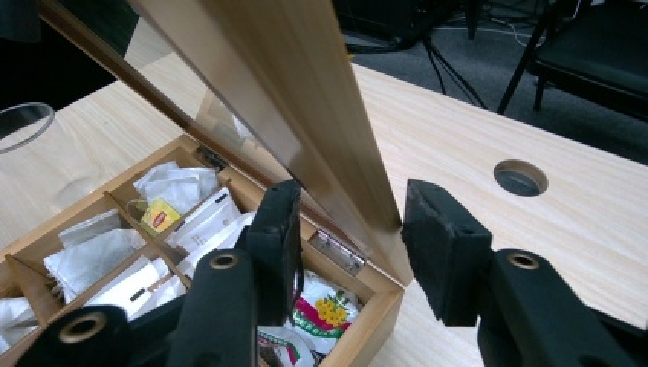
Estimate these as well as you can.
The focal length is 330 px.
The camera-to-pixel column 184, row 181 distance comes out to 26 cm.
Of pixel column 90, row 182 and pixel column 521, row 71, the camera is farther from pixel column 521, row 71.
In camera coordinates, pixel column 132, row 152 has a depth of 40 cm.
